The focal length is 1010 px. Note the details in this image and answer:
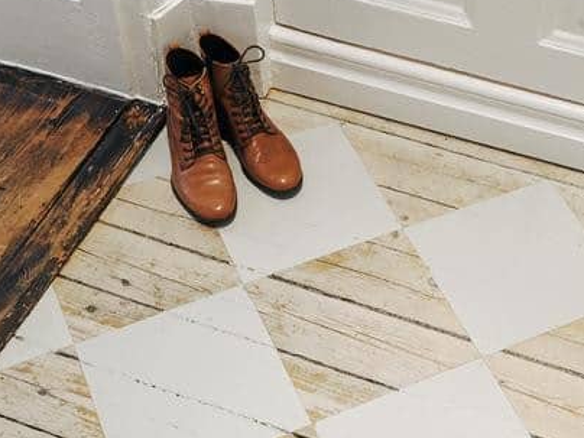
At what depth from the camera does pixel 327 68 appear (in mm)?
1757

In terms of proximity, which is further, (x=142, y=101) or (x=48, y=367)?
(x=142, y=101)

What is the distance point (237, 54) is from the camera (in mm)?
1668

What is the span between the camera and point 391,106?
5.72 feet

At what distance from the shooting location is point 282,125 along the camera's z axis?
1774 mm

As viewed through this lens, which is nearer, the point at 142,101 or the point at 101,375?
the point at 101,375

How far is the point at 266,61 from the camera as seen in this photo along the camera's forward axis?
179cm

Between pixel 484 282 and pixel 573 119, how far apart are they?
0.32 m

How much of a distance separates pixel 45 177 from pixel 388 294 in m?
0.61

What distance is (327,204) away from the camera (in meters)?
1.63

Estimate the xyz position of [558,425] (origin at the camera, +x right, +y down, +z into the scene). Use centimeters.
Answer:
(36, 28, 135)

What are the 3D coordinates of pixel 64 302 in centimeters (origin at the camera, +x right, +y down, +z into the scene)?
(-34, 12, 152)

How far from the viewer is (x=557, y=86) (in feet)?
5.22

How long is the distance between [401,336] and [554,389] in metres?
0.23

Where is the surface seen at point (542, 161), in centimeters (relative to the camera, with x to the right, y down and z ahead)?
(42, -10, 168)

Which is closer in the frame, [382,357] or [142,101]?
[382,357]

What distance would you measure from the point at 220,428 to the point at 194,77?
0.55m

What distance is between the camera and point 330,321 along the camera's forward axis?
4.85ft

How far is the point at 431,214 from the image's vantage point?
1.61 m

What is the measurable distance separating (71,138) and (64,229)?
0.21 meters

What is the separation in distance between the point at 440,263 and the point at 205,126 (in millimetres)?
432
